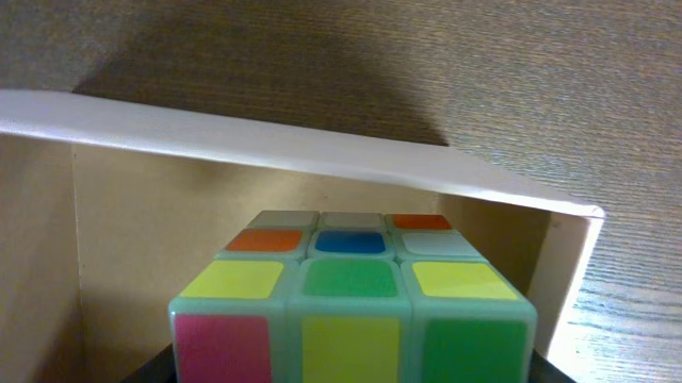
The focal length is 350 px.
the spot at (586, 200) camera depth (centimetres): 17.3
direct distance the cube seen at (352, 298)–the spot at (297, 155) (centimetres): 3.3
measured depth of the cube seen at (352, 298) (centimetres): 5.9
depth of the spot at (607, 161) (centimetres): 16.8
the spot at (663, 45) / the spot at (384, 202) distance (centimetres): 14.4
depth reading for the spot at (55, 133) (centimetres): 7.0
